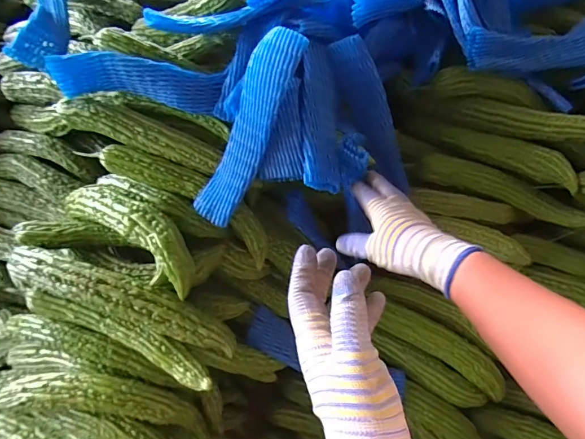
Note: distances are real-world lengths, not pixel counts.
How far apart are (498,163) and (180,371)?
0.531m

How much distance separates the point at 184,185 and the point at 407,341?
389 millimetres

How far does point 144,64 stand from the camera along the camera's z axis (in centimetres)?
45.6

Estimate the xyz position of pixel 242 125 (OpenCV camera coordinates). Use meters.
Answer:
(-0.059, -0.112, 0.450)

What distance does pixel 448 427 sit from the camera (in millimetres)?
529

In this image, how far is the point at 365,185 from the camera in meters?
0.454

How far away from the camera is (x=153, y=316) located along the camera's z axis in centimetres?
44.1

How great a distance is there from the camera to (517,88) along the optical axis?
54.8 cm

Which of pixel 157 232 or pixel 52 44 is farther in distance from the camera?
pixel 52 44

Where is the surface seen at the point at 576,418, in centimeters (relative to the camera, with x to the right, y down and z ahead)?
(18.3, 12.9, 24.4)

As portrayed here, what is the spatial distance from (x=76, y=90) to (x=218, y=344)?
14.63 inches

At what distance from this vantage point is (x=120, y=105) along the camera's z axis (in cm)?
50.2

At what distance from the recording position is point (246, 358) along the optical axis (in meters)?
0.517

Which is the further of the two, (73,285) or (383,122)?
(383,122)

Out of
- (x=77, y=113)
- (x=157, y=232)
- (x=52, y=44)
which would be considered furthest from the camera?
(x=52, y=44)

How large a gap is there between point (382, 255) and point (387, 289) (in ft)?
0.760

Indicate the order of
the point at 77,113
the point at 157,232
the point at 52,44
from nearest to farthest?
1. the point at 157,232
2. the point at 77,113
3. the point at 52,44

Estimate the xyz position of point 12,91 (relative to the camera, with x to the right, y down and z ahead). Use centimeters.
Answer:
(-46.5, -21.3, 62.4)

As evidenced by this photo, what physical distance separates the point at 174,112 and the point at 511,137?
0.490 metres

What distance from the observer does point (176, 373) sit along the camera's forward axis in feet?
1.411

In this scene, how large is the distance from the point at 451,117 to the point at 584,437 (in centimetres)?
46.2

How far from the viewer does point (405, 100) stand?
587 millimetres

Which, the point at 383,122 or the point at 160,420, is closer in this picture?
the point at 160,420
